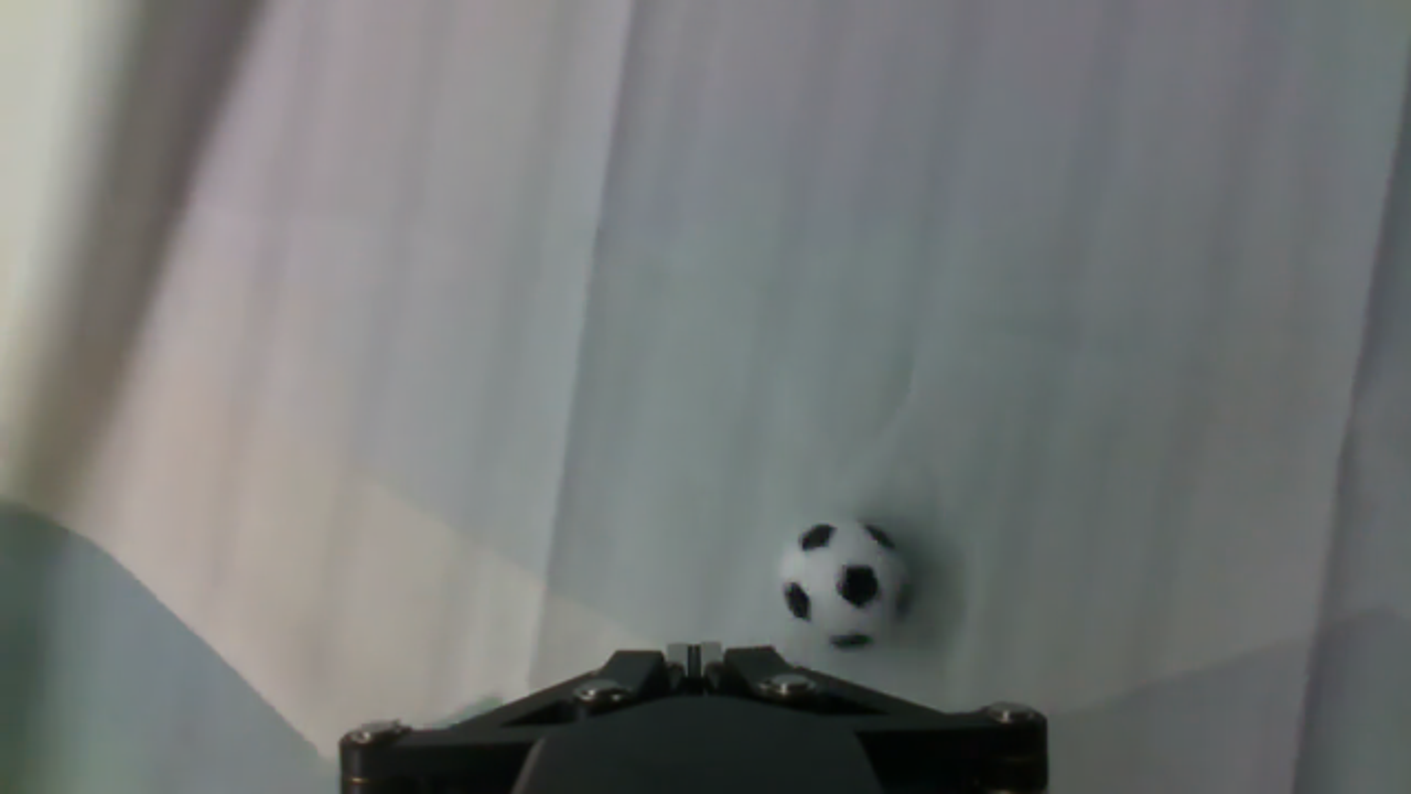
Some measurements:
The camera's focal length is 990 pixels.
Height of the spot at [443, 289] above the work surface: 0 cm
